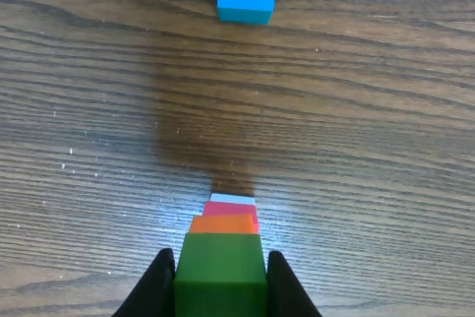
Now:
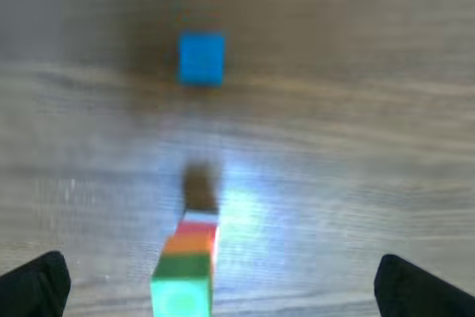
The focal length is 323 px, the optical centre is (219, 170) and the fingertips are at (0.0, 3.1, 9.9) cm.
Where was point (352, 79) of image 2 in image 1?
[439, 21]
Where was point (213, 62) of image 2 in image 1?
out of view
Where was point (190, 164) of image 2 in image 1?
[219, 130]
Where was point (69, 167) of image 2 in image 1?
[66, 131]
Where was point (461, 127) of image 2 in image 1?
out of view
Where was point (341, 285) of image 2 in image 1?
[405, 293]
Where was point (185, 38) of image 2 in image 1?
out of view
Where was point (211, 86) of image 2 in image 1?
[256, 25]
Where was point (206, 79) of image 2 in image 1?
[250, 12]
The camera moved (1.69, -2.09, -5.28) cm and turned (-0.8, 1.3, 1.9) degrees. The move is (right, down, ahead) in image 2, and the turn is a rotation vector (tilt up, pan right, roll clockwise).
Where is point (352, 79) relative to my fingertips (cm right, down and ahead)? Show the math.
Match in image 1: (439, 21)
Lens distortion: small
Without the rotation = (439, 21) rotated by (0.8, -1.3, -1.9) degrees = (425, 11)
Parallax in x = 425 - 352 = 73 px
Pixels from centre = 425 - 219 = 206 px
Depth = (focal length · move right - pixels from centre · move ahead) / parallax = (323 · 1.69 - 206 · (-5.28)) / 73 = (545.87 - (-1087.68)) / 73 = 1633.55 / 73 = 22.4 cm
Right of the camera = (x - centre x) · depth / focal length = (352 - 219) · 22.4 / 323 = 9.2 cm
Down from the camera = (y - centre y) · depth / focal length = (79 - 170) · 22.4 / 323 = -6.3 cm
Offset = (right, down, depth) - fingertips = (9.2, -6.3, 22.4) - (0.0, 3.1, 9.9) = (9.2, -9.4, 12.5) cm
Between the fingers? no
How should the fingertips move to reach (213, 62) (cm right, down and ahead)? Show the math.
Match in image 1: out of view, so can't triangulate
Depth ≈ 20.0 cm
Right of the camera = (x - centre x) · depth / focal length = (213 - 219) · 20.0 / 323 = -0.4 cm
Down from the camera = (y - centre y) · depth / focal length = (62 - 170) · 20.0 / 323 = -6.7 cm
Offset = (right, down, depth) - fingertips = (-0.4, -6.7, 20.0) - (0.0, 3.1, 9.9) = (-0.4, -9.8, 10.1) cm
Between the fingers? no
